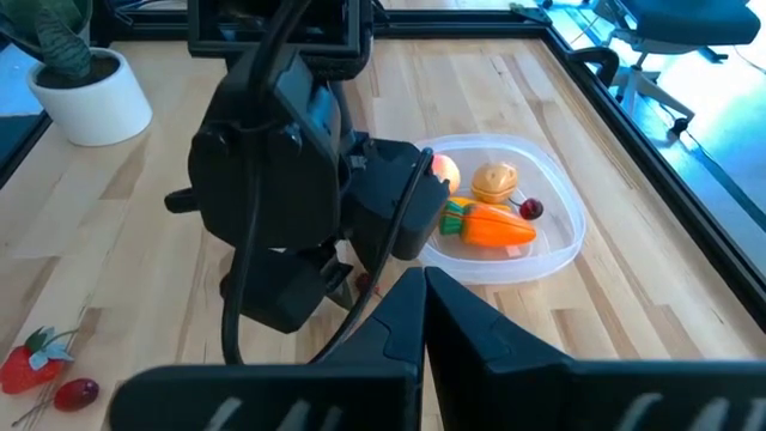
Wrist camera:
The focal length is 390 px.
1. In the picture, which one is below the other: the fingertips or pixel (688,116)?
The fingertips appear below pixel (688,116) in the picture.
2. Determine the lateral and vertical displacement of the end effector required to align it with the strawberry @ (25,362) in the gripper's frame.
The gripper should go 26.7 cm to the left and 13.5 cm down.
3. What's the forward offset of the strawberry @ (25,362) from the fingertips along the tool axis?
About 12.3 cm, forward only.
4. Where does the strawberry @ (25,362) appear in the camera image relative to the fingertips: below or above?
The strawberry @ (25,362) appears below the fingertips in the camera image.
